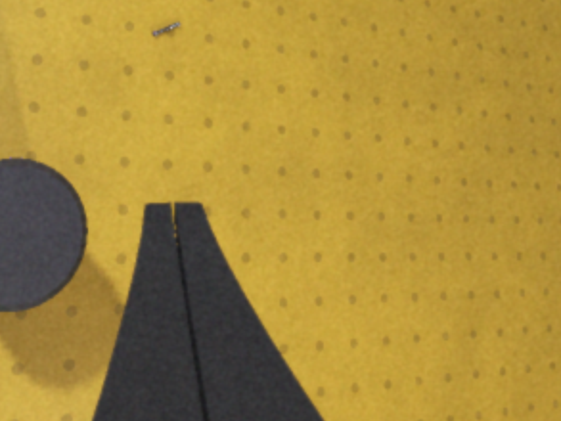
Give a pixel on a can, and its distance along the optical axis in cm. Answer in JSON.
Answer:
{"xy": [10, 234], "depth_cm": 24.4}

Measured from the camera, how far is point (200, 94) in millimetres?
426

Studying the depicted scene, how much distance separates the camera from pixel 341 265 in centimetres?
51.0

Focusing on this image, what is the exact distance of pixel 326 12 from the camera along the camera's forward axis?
1.642ft

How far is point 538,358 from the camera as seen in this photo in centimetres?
65.3
